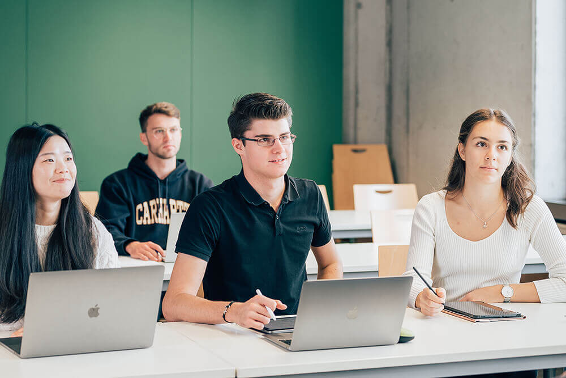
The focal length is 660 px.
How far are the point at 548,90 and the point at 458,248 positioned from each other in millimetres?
2717

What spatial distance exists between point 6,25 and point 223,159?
2211 millimetres

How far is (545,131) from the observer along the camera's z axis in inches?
184

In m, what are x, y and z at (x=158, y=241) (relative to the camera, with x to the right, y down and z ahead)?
(-0.70, 0.30, 3.70)

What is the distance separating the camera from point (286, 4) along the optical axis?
6457 mm

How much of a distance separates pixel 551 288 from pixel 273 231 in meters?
1.00

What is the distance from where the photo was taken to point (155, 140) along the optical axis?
389 cm

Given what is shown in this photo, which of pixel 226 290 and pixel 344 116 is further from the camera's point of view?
pixel 344 116

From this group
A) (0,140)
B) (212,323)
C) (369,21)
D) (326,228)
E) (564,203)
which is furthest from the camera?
(369,21)

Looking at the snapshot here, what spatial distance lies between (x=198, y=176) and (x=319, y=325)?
8.01 ft

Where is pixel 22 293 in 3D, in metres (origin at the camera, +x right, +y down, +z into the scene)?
(-0.82, 0.33, 2.07)

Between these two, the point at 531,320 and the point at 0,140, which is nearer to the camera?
the point at 531,320

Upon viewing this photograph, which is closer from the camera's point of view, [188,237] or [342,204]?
[188,237]

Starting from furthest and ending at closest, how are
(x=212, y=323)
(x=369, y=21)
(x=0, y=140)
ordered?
1. (x=369, y=21)
2. (x=0, y=140)
3. (x=212, y=323)

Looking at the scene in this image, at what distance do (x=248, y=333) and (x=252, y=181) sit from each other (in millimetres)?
562

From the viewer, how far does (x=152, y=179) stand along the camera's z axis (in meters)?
3.80

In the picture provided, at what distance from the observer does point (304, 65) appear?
6.59m

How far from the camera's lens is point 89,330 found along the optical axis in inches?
62.0

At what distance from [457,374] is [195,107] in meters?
4.90

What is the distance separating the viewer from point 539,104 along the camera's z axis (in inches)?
185

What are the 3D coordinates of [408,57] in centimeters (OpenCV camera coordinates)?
(124, -130, 651)

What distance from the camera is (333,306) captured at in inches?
62.7

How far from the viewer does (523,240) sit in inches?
96.5
